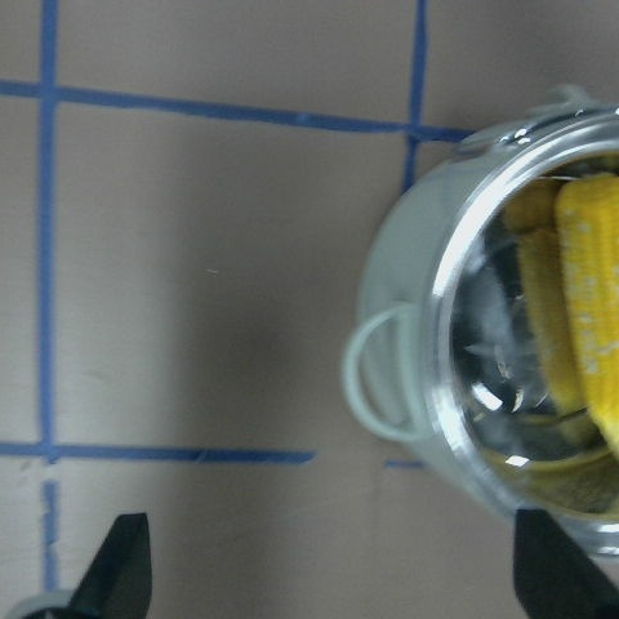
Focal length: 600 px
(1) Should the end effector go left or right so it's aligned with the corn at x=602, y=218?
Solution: right
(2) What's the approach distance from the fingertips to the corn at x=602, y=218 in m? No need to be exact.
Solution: around 0.19 metres
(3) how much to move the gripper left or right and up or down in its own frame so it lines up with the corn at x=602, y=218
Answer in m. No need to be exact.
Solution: right by 0.17 metres and up by 0.09 metres
